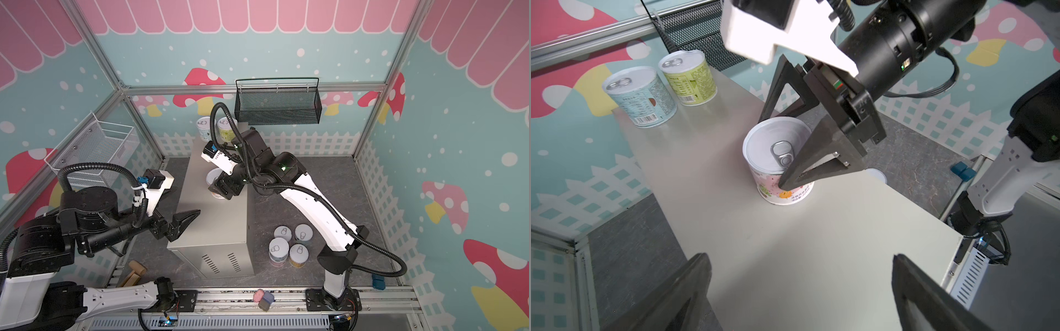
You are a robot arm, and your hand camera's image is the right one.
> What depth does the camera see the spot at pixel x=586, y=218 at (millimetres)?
588
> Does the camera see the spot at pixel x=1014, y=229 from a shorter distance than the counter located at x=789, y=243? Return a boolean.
false
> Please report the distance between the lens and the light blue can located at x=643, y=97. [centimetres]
28.0
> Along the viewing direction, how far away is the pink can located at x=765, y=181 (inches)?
7.2
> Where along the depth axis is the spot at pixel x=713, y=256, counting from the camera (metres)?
0.186
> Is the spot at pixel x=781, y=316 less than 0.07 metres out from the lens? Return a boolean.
false
